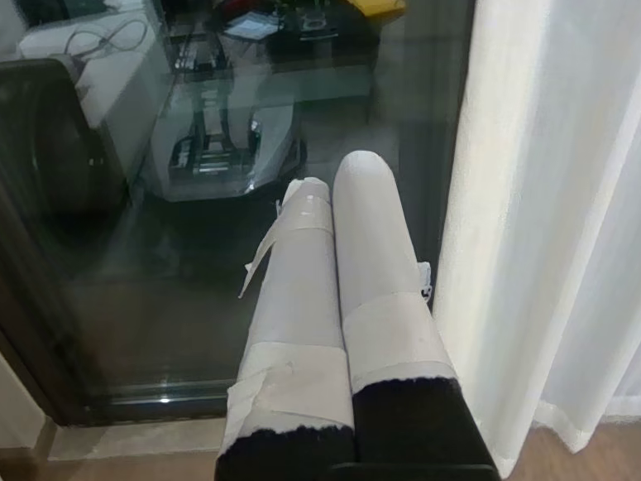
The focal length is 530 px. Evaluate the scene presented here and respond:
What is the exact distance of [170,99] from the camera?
83.5 centimetres

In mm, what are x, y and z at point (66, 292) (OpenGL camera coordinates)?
(-547, -113, -1109)

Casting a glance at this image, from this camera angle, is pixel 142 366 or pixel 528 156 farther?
pixel 142 366

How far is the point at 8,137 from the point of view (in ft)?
2.805

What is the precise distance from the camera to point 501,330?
102.2cm

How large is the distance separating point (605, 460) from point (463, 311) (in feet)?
2.136

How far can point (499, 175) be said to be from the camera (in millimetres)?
767

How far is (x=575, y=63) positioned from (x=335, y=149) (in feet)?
1.257

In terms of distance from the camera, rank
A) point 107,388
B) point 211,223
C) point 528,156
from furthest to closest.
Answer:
point 107,388
point 211,223
point 528,156

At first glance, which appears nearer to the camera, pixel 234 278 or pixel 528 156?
pixel 528 156

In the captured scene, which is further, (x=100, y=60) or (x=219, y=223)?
(x=219, y=223)

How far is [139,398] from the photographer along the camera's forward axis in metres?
1.345

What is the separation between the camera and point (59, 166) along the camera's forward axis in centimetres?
90.2

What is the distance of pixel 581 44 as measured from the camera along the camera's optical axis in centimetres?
66.0

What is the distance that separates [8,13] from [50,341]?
74.0cm

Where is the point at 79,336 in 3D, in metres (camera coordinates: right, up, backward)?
(-0.561, -0.224, -1.204)

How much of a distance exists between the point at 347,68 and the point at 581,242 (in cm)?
43.4

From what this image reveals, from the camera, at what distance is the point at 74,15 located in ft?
2.405

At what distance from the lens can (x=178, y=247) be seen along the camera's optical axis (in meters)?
1.048

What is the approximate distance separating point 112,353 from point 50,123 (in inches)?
24.54

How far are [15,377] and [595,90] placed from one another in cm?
129.8

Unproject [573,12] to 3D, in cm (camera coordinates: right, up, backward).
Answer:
(30.3, 27.3, -64.2)

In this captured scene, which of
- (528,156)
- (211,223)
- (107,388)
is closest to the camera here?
(528,156)
